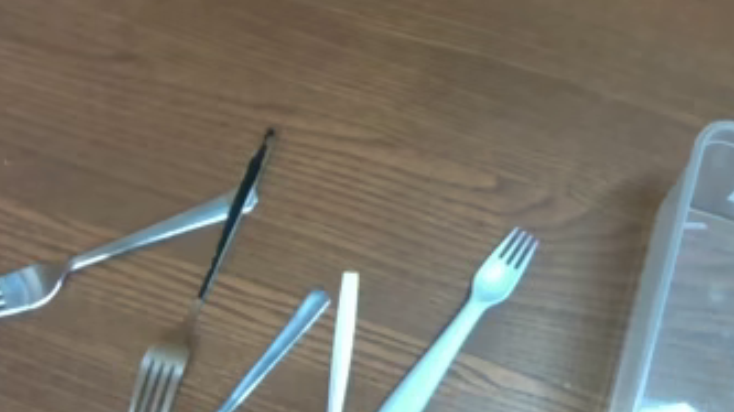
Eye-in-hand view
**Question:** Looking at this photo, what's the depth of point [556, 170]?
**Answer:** 48.6 centimeters

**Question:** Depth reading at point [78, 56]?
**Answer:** 53.4 centimeters

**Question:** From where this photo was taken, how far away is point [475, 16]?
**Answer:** 53.4 centimeters

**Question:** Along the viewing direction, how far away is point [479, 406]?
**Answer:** 43.1 centimeters

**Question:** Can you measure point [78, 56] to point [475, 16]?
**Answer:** 27.3 centimeters

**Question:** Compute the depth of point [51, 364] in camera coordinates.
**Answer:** 45.7 centimeters

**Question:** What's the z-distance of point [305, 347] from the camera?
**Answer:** 45.2 centimeters

